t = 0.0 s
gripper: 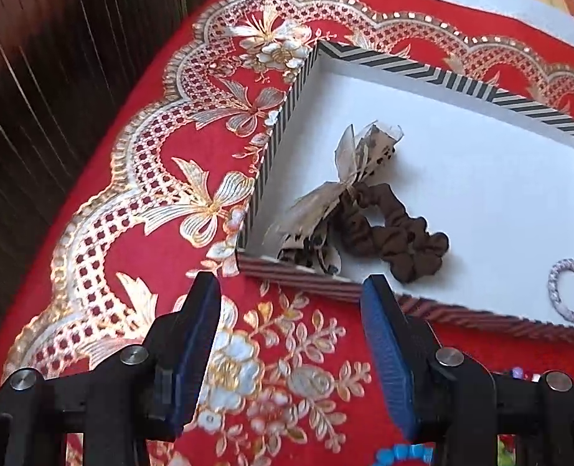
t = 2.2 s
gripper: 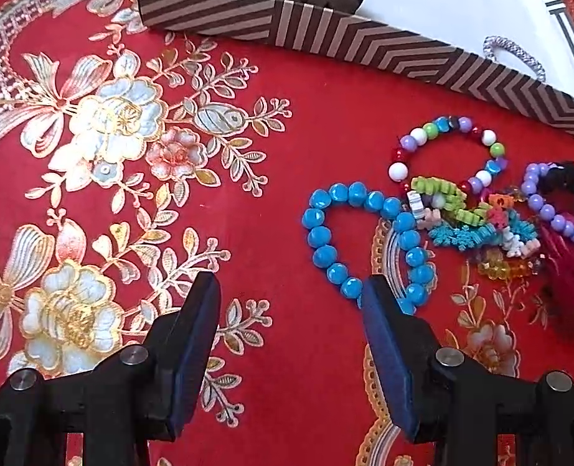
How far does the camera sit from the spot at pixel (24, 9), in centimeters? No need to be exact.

Approx. 19 cm.

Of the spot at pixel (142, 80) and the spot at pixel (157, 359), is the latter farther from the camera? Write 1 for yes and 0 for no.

0

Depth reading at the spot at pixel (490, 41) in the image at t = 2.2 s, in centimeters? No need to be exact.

Approx. 23 cm.

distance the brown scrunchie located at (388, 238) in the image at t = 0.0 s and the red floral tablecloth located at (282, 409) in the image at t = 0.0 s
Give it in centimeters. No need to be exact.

Approx. 13 cm.

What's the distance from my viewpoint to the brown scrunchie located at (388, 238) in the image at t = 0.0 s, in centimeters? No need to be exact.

Approx. 24 cm.

